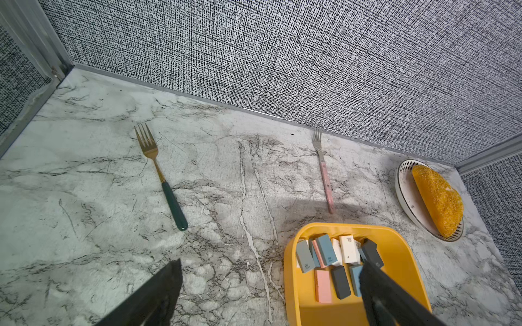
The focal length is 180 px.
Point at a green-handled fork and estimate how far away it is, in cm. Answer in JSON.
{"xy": [147, 143], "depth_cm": 32.3}
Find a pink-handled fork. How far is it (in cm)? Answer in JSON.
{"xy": [316, 140], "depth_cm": 46.2}
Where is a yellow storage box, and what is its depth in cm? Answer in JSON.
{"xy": [307, 313], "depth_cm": 28.8}
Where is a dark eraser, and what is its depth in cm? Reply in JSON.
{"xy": [341, 285], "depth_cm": 31.2}
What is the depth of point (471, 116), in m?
0.493
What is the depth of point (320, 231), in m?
0.316
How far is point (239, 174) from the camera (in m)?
0.357
